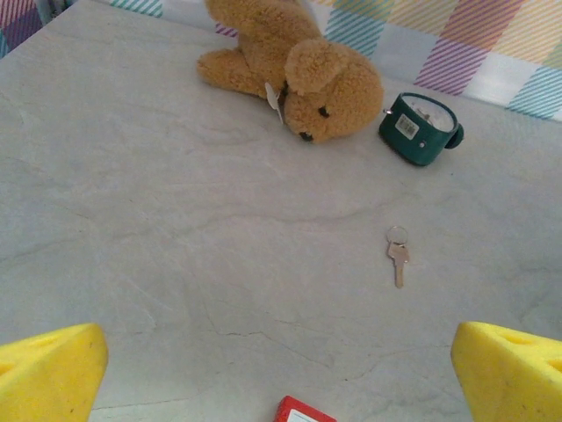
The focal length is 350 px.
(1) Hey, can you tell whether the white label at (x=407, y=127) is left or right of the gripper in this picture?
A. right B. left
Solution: A. right
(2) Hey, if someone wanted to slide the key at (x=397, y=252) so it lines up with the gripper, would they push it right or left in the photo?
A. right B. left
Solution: B. left
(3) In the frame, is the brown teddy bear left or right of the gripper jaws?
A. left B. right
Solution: B. right
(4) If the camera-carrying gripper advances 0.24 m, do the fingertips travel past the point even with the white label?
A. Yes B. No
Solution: B. No
